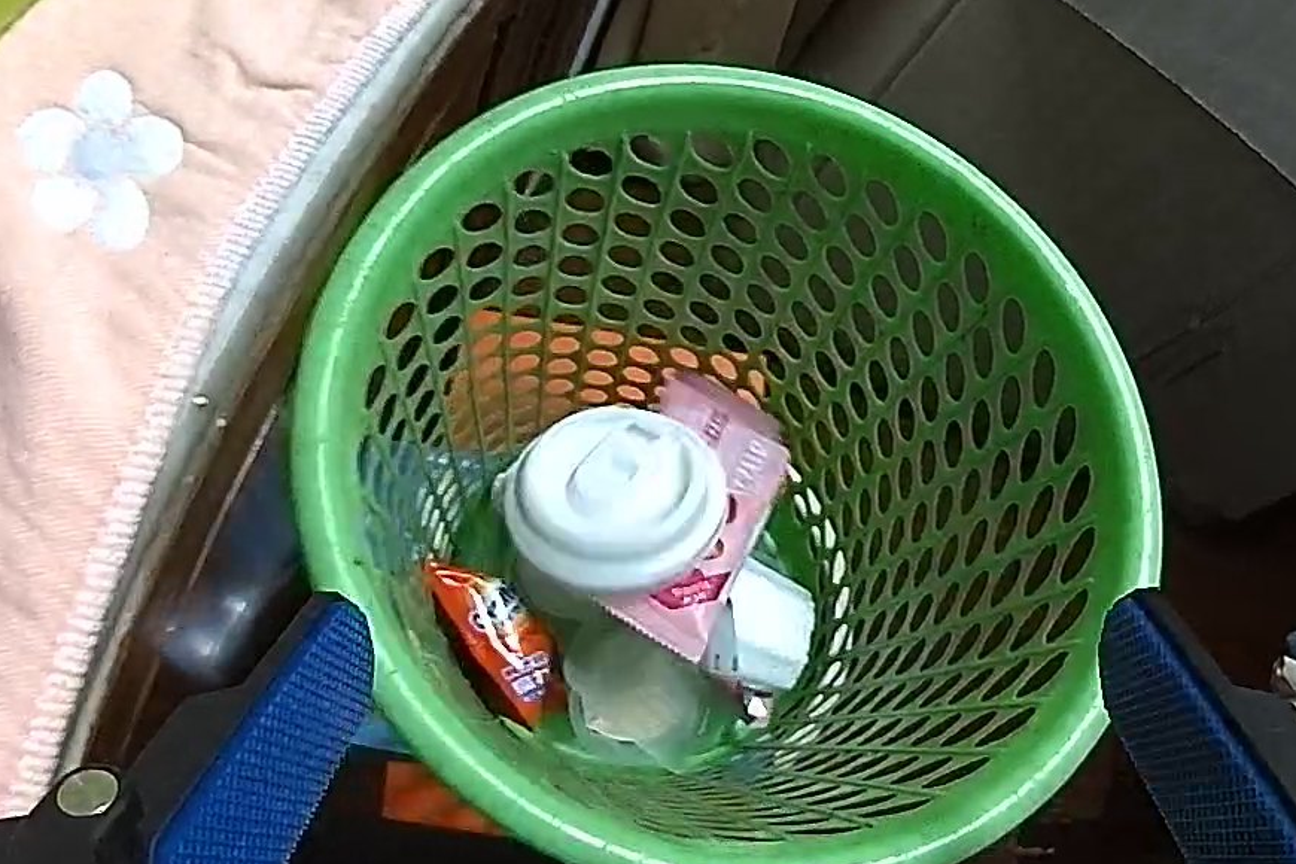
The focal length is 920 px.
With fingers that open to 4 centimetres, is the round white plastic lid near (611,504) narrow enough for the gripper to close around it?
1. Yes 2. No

2

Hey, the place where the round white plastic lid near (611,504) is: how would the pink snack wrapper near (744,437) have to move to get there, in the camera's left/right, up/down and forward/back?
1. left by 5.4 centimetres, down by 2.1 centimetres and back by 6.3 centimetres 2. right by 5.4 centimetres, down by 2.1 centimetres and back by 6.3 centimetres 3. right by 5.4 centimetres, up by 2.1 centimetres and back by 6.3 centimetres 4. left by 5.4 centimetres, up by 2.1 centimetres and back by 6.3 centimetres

1

